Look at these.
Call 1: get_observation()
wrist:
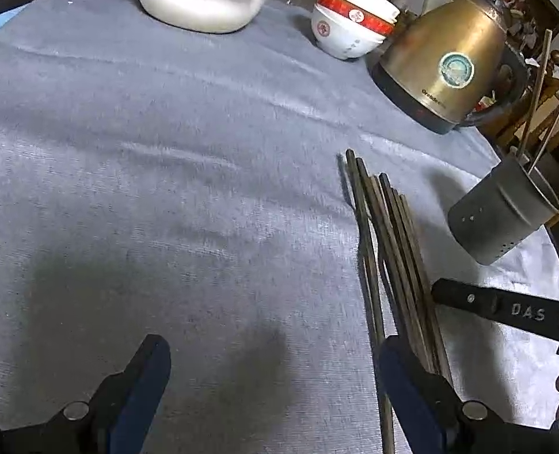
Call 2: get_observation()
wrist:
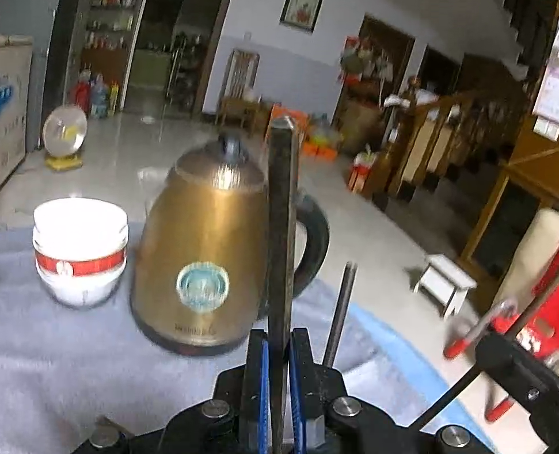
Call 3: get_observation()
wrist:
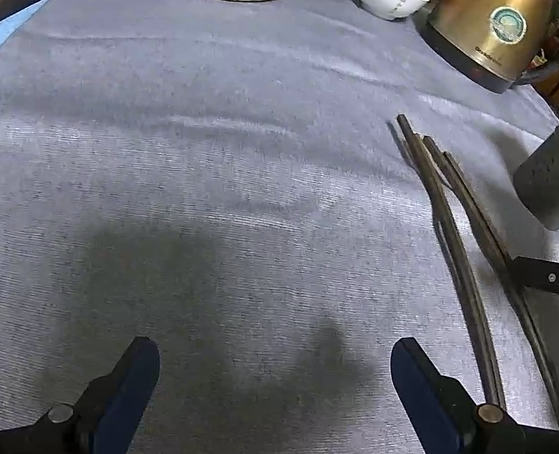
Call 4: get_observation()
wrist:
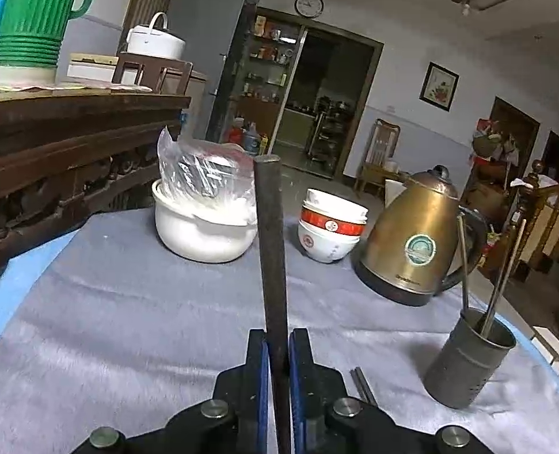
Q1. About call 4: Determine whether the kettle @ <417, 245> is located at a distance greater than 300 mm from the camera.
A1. Yes

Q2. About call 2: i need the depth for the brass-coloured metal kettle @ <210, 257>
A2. About 331 mm

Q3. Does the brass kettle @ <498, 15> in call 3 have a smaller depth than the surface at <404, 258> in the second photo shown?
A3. Yes

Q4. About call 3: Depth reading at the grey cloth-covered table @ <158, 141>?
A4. About 189 mm

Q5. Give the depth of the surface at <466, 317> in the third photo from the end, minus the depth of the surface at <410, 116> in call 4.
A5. -2666 mm

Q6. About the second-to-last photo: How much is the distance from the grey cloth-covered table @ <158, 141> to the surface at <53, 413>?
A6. About 157 mm

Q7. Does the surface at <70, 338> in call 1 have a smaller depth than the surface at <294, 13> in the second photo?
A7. Yes

